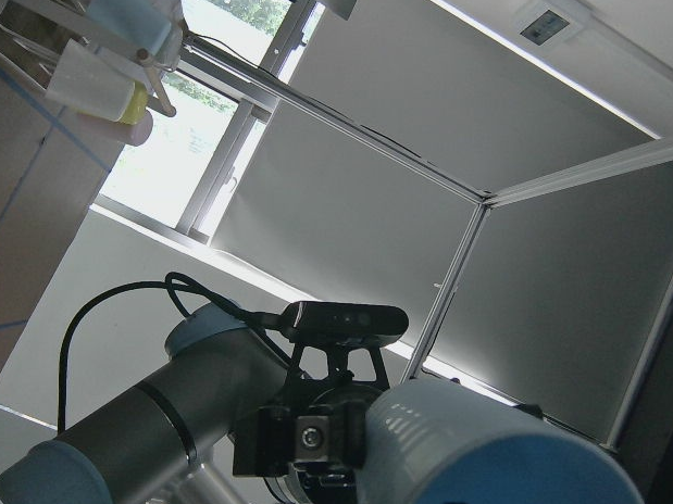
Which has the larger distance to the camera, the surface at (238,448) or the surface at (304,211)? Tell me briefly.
That would be the surface at (304,211).
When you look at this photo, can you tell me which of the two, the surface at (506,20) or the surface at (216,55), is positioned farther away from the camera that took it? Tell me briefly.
The surface at (506,20), it's more distant.
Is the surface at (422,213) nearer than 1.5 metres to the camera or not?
No.
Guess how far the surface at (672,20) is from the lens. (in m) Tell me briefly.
The surface at (672,20) sits about 2.14 metres away.
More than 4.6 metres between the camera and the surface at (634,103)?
No.
